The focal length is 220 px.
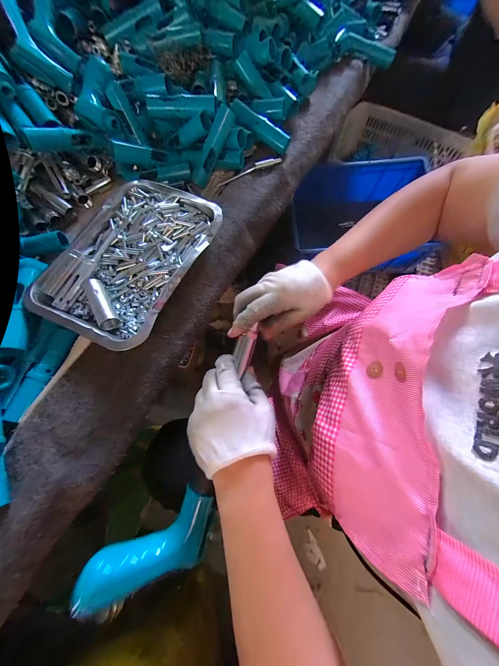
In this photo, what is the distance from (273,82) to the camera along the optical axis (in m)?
0.425

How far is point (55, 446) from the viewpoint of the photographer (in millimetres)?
247

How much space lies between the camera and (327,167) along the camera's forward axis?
25.87 inches

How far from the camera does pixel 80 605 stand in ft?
0.609

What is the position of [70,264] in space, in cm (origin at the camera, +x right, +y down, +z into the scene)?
(-24.2, -9.3, 29.8)

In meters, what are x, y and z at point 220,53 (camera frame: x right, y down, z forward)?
(-0.057, -0.544, 0.428)

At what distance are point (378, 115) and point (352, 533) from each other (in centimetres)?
151.2

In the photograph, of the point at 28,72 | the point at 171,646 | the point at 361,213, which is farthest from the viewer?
the point at 361,213

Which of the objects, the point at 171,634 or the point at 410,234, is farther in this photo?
the point at 171,634

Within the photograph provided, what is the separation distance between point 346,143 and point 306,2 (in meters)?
0.867

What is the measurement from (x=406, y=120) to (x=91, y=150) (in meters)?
1.235

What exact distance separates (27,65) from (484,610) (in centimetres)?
78.8

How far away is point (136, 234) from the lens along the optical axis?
32.6 cm

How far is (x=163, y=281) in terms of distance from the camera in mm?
305

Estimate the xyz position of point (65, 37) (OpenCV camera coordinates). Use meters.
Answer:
(-0.334, -0.535, 0.397)

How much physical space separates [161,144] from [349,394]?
53.0cm

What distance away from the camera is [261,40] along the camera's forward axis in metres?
0.394

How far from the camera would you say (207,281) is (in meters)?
0.340

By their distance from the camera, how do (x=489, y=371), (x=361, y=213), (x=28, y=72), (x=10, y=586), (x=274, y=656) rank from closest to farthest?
(x=489, y=371) < (x=274, y=656) < (x=10, y=586) < (x=28, y=72) < (x=361, y=213)

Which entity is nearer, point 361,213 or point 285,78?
point 285,78

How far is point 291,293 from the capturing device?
0.244 metres

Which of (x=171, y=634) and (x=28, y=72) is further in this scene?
(x=171, y=634)

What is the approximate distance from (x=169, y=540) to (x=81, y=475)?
0.124 meters
